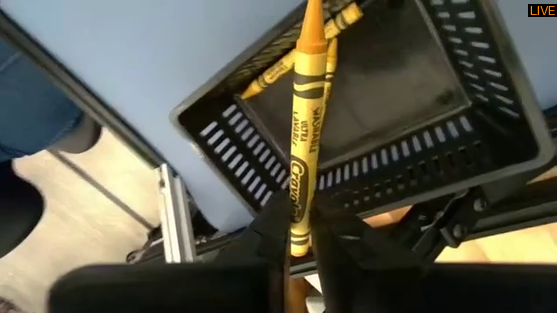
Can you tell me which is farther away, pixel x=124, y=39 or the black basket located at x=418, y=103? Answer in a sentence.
That's pixel x=124, y=39.

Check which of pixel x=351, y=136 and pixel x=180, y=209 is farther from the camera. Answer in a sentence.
The more distant is pixel x=180, y=209.

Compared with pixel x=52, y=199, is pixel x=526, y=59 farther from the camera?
No.

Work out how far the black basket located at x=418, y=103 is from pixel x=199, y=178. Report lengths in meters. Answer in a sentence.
I'd say 0.20 metres.

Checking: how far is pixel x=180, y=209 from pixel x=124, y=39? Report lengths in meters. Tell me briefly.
Approximately 0.15 metres.

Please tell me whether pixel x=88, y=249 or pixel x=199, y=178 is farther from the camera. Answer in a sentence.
Pixel x=88, y=249 is more distant.

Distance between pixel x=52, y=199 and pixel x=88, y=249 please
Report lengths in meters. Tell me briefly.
Looks like 0.44 metres.

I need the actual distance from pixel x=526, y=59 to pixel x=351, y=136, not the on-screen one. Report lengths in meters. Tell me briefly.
0.10 metres or so.

